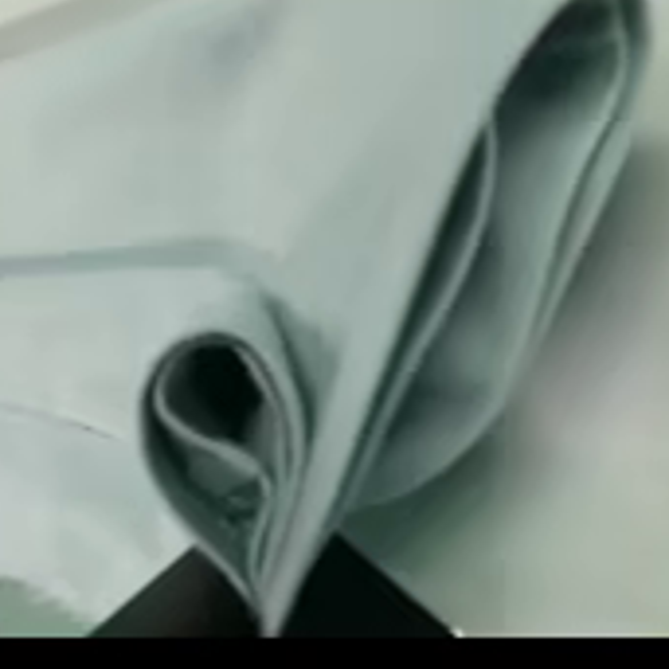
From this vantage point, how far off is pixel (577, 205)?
17.6 cm
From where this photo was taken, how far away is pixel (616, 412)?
19.0 cm
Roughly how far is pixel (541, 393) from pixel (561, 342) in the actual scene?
1.2 cm
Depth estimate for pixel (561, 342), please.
19.1 cm
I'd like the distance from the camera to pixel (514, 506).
20.6 cm
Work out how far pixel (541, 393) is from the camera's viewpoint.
19.5 cm
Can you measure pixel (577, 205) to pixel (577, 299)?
2.1 cm
